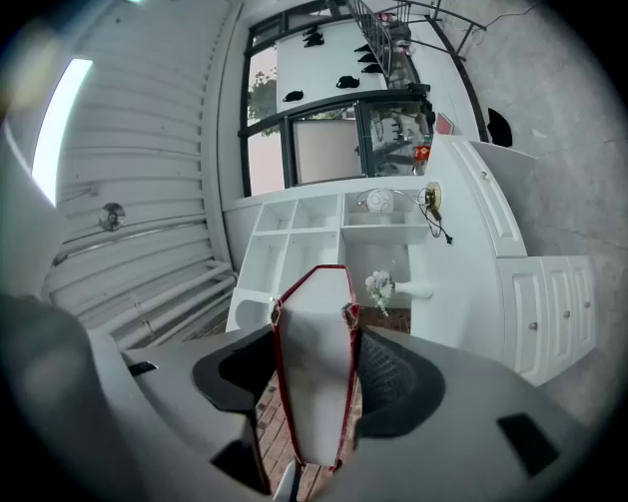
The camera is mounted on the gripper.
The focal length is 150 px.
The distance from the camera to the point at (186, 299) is 116.0 cm.
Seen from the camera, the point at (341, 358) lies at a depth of 9.0 cm.
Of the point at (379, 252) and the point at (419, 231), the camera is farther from the point at (379, 252).
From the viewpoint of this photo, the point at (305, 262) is 113.7 cm away.
